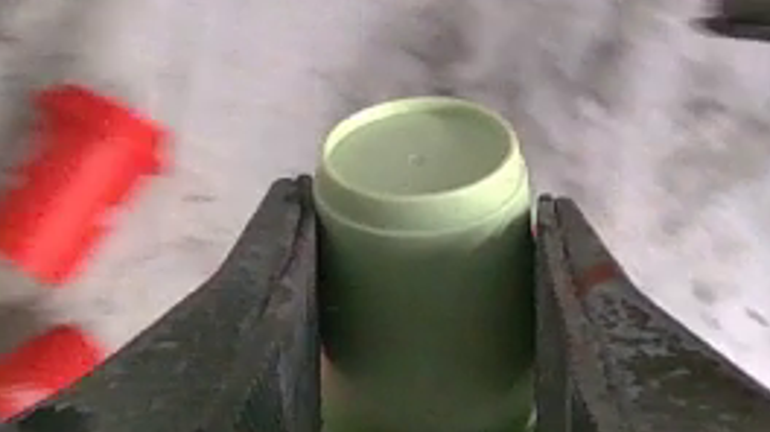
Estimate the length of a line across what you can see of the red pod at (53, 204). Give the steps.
Real size ≈ 4.3 cm
Edges: (17, 263), (118, 102)
Size in pixels = √((118 - 17)² + (263 - 102)²) = 190 px
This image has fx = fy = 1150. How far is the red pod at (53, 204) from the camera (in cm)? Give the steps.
Depth = focal length × real size / size in pixels = 1150 × 4.3 / 190 = 26.0 cm
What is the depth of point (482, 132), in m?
0.139
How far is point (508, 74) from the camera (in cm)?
35.2
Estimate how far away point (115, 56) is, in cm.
30.7
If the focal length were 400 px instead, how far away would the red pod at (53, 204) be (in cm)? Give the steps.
Depth = focal length × real size / size in pixels = 400 × 4.3 / 190 = 9.1 cm
